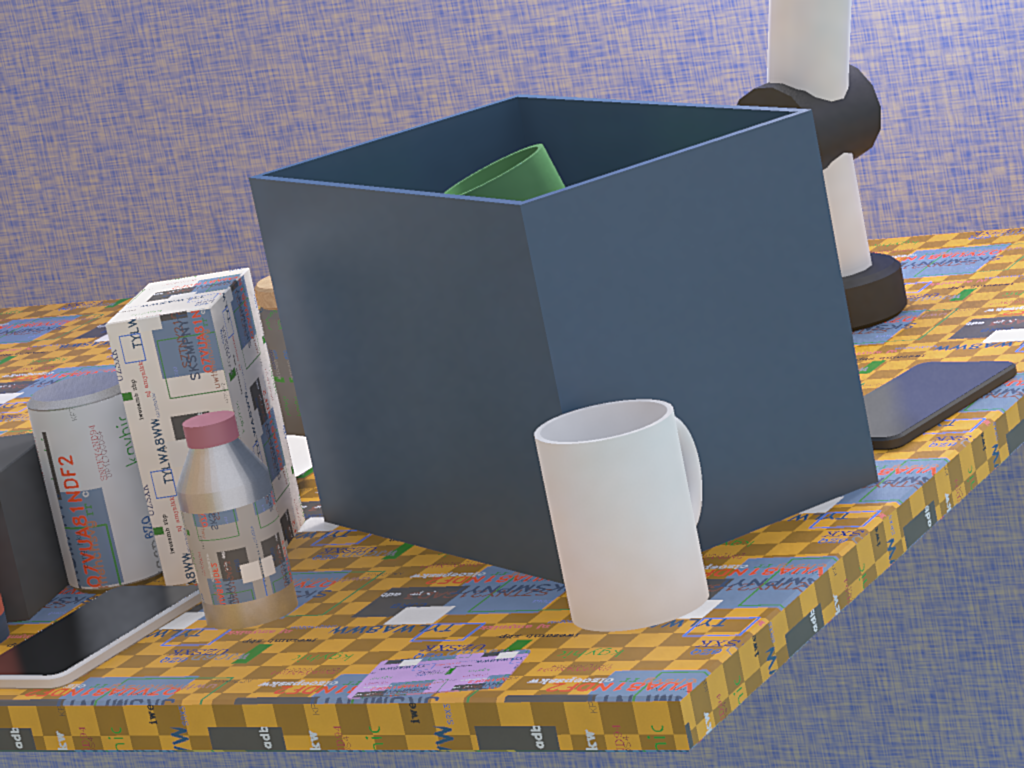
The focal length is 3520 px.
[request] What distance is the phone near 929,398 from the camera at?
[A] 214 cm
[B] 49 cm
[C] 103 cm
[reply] A
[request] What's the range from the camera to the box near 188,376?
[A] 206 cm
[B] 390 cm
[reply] A
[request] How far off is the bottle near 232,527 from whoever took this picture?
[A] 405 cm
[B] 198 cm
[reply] B
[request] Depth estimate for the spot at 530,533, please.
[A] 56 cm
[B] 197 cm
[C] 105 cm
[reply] B
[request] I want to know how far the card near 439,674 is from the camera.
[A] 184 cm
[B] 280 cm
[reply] A
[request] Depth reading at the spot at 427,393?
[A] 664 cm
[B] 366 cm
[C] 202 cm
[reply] C
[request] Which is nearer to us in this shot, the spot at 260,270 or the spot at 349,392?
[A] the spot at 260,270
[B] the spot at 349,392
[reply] B
